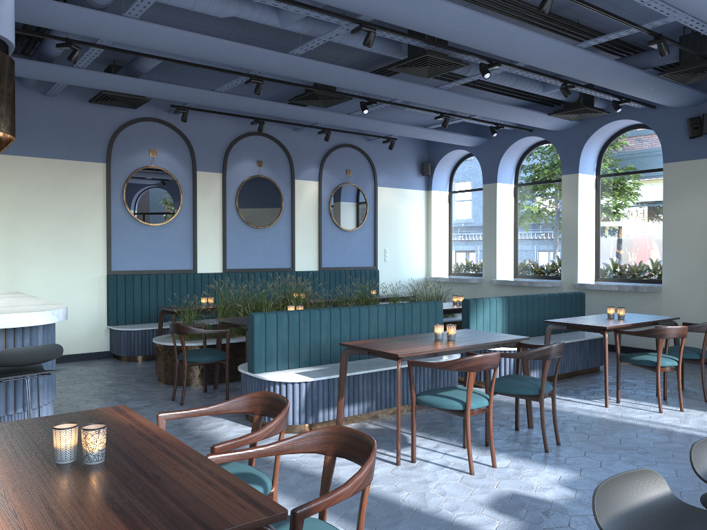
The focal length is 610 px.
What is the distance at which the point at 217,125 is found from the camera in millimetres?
9365

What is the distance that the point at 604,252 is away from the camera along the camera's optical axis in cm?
964

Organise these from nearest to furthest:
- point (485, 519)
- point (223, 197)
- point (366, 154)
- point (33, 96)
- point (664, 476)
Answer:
point (485, 519)
point (664, 476)
point (33, 96)
point (223, 197)
point (366, 154)

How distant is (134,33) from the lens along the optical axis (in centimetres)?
544

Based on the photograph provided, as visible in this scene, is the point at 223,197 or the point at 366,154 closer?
the point at 223,197

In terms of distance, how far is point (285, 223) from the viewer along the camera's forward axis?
10.1 meters

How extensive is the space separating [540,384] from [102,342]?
6.18m

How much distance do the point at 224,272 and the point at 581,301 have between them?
5.17 metres

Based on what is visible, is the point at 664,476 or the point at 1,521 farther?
the point at 664,476

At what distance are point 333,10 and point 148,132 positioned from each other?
12.5ft

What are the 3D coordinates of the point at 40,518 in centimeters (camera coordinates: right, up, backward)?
(-81, -66, -159)

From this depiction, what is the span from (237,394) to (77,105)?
466 centimetres

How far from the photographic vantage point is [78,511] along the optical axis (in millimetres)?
1636

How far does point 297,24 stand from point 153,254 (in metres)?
4.37

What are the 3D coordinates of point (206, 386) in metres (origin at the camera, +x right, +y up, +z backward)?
(-1.53, -1.27, -6.37)

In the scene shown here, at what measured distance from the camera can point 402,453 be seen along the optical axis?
14.5 feet

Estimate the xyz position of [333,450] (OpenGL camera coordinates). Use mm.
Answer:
(-74, -700, -2311)

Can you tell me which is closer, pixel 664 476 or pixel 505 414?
pixel 664 476

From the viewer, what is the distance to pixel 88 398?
6.09 m

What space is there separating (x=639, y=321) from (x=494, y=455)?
2.89 meters

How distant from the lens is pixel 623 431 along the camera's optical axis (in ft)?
16.3

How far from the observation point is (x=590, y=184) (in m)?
9.65

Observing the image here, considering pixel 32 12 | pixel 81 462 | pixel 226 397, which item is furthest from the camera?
pixel 226 397
